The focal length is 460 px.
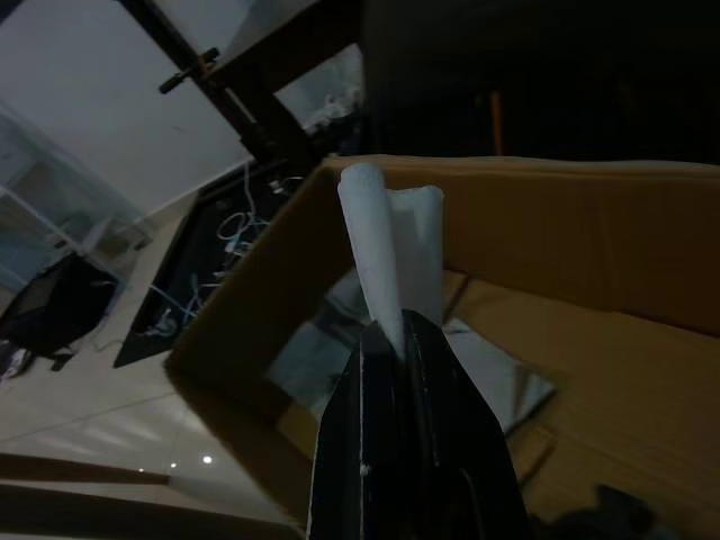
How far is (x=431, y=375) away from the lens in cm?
7.6

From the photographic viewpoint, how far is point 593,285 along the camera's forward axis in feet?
1.037

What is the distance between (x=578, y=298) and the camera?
34.1cm

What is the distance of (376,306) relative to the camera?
0.339 ft

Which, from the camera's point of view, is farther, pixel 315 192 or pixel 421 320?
pixel 315 192

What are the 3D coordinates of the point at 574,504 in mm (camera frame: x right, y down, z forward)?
(124, 139, 263)

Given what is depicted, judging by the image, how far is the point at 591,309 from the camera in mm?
337

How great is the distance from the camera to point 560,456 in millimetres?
284

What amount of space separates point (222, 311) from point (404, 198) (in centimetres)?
30.2

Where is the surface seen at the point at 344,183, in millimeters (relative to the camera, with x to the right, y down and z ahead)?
(-4, -22, 122)

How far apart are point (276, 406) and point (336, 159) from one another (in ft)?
0.795

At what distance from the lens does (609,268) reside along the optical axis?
293 millimetres

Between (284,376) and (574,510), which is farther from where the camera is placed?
(284,376)

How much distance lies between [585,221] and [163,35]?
1.234 meters

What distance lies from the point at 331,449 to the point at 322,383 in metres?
0.344

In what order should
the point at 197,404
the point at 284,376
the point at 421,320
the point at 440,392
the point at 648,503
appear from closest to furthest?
the point at 440,392
the point at 421,320
the point at 648,503
the point at 197,404
the point at 284,376

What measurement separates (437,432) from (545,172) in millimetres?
239

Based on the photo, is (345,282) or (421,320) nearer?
(421,320)

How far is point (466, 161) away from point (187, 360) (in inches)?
10.67

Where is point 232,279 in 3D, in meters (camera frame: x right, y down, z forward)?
(-0.111, 0.013, 0.394)

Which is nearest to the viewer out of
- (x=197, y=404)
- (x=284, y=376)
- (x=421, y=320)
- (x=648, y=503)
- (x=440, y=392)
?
(x=440, y=392)

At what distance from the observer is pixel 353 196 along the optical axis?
117 millimetres

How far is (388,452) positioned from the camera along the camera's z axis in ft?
0.211
